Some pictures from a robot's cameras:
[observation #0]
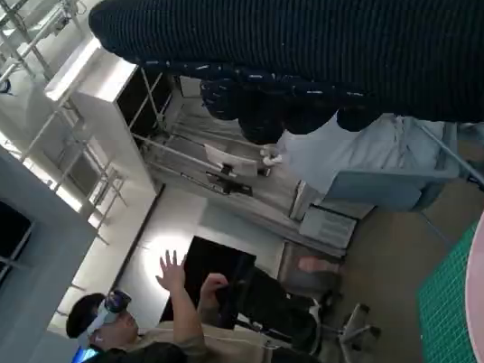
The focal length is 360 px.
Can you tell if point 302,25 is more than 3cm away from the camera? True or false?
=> True
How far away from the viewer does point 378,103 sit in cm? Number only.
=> 7.3
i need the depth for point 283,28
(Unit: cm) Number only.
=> 7.2
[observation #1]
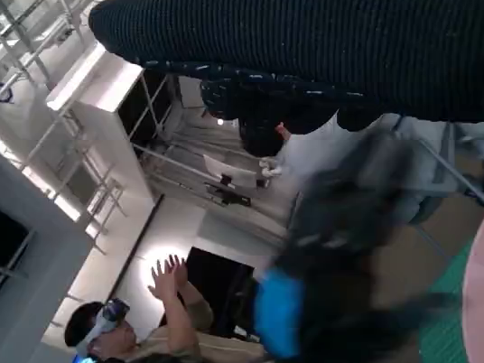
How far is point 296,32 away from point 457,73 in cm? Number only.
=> 3.4
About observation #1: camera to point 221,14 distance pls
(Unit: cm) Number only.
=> 8.0
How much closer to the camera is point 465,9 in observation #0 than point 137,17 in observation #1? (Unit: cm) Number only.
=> 2.7
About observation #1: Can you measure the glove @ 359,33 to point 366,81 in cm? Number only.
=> 1.0
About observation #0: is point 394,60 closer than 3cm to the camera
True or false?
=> False
